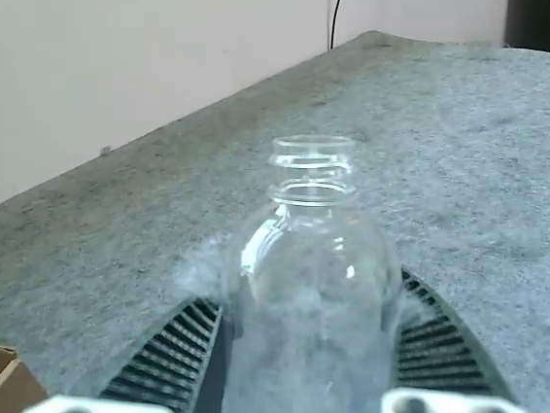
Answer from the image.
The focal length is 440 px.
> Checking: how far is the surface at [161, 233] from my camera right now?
353 millimeters
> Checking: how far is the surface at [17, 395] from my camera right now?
210 millimeters
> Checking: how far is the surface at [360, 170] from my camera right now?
391 millimeters
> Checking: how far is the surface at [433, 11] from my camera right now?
849 millimeters
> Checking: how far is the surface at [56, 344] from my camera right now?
273 millimeters
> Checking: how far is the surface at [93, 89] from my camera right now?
460 millimeters
